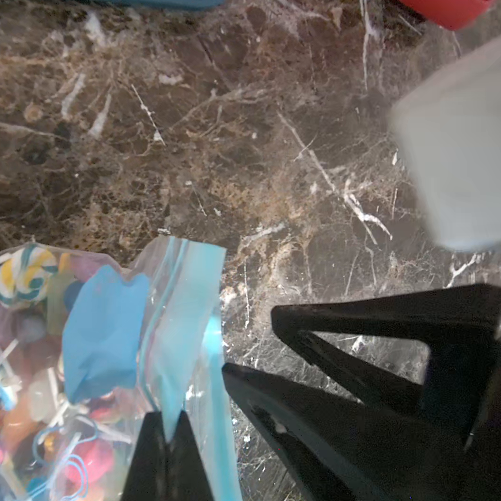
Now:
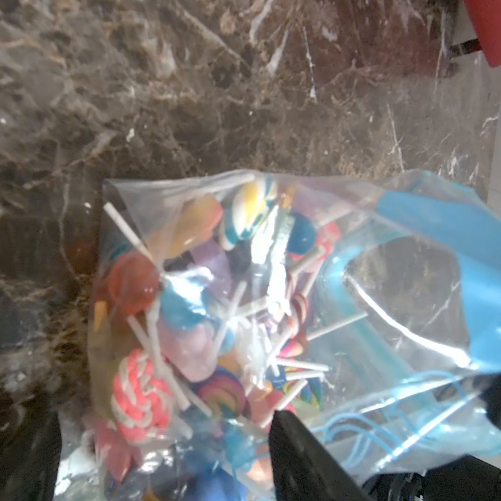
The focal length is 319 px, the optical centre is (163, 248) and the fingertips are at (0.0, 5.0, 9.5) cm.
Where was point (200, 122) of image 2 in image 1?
[16, 197]
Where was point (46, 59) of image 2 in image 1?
out of view
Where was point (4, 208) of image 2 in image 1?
out of view
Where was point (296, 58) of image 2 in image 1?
[127, 113]
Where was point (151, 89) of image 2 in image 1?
out of view
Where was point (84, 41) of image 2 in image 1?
out of view
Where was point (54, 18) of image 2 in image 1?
out of view
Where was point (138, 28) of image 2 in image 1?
out of view
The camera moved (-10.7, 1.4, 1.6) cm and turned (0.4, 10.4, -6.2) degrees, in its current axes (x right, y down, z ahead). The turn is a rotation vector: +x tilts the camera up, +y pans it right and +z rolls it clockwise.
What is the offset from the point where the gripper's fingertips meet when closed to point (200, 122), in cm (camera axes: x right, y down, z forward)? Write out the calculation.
In image 1: (16, 197)
Lens distortion: small
Without the rotation = (16, 197) rotated by (-0.4, -10.4, 6.2) degrees = (-54, 173)
Disparity in x = -54 - 200 = -254 px
Pixels from centre = -54 - 163 = -217 px
Depth = (focal length * move right - pixels from centre * move ahead) / disparity = (319 * (-10.7) - (-217) * 1.6) / (-254) = (-3413.3 - (-347.2)) / (-254) = -3066.1 / (-254) = 12.1 cm
Right of the camera ~ 1.4 cm
Down from the camera ~ -4.5 cm
From the fingertips = (right, down, depth) - fingertips = (1.4, -4.5, 12.1) - (0.0, 5.0, 9.5) = (1.4, -9.5, 2.6) cm
If I closed now, would that point be between the fingertips? no
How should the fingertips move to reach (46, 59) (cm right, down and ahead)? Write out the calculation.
In image 1: out of view, so can't triangulate
Estimated depth ~ 8.6 cm
Right of the camera ~ -3.1 cm
Down from the camera ~ -4.8 cm
From the fingertips = (right, down, depth) - fingertips = (-3.1, -4.8, 8.6) - (0.0, 5.0, 9.5) = (-3.1, -9.8, -0.9) cm
If I closed now, would that point be between the fingertips? no
